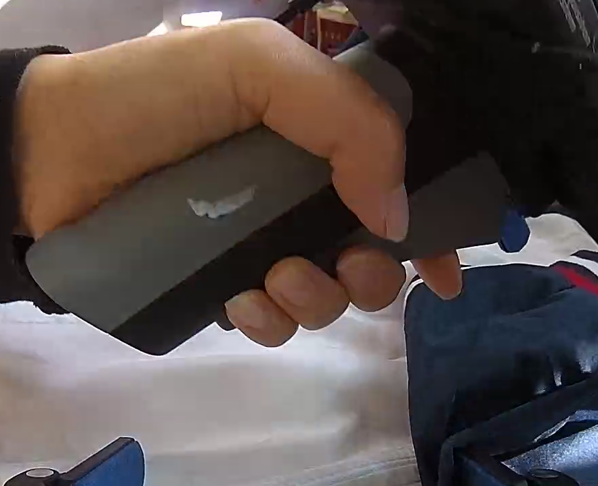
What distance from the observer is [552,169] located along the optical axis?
132mm

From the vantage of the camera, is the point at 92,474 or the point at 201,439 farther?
the point at 201,439

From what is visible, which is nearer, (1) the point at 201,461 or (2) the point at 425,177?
(2) the point at 425,177

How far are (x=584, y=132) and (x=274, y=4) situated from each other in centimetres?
72.6

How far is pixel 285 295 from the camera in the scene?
132mm

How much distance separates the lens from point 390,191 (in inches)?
4.76

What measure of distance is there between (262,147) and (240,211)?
0.053 feet

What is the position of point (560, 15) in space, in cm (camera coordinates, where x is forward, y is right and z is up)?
(9.0, 5.4, 5.0)

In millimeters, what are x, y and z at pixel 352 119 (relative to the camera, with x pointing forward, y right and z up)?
(114, 12, 28)

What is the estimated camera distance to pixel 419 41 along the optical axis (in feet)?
0.37

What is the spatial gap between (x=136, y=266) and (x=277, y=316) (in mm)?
40

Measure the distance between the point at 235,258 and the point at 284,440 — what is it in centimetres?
7.9

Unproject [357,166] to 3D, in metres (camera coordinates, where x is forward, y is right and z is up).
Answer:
(0.117, 0.013, 0.018)

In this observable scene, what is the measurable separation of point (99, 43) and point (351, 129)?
0.62 m

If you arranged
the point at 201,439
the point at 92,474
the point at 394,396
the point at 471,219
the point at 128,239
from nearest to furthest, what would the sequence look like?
the point at 92,474 < the point at 128,239 < the point at 471,219 < the point at 201,439 < the point at 394,396

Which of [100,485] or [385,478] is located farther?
[385,478]

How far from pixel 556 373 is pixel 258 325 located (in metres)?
0.11

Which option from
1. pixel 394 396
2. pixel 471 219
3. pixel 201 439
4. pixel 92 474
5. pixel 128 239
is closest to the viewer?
pixel 92 474

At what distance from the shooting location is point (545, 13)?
0.294 feet

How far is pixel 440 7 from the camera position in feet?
0.34

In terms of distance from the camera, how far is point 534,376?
0.16 m

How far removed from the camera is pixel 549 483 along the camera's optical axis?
0.266ft

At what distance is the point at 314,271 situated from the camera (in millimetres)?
133
